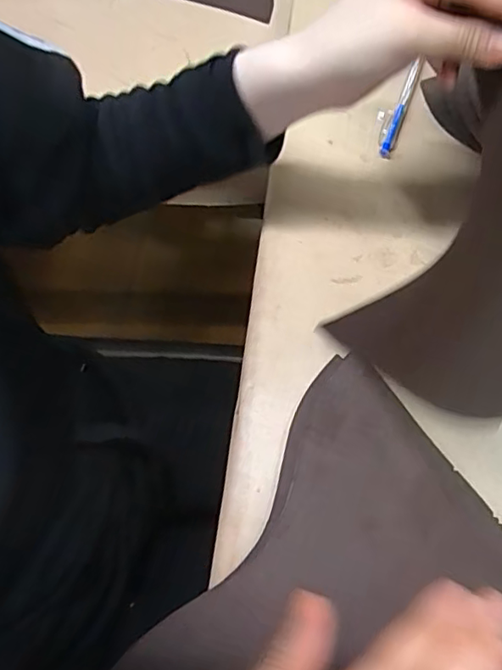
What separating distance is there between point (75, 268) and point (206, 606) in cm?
103.1

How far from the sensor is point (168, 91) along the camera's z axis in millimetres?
383

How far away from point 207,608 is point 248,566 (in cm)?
2.9

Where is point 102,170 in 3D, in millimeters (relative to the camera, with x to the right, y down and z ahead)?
(-91, -111, 413)

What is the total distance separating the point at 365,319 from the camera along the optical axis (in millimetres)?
367

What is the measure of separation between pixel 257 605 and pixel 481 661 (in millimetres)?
144

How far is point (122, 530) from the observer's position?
470 mm

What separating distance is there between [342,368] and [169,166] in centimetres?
18.2

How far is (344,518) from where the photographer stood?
31.7cm

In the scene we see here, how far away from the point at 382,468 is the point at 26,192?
275 millimetres

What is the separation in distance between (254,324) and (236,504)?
12.4cm

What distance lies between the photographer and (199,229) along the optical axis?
4.253 ft

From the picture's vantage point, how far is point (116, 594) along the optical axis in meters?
0.463

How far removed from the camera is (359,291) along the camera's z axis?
0.393 meters

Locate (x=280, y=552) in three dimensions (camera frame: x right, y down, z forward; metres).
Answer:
(0.022, 0.126, 0.317)

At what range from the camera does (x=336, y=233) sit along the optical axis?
421mm

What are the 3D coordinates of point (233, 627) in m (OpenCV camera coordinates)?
(-0.004, 0.158, 0.301)

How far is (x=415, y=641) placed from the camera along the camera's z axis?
0.628 feet

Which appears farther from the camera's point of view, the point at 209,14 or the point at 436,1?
the point at 209,14
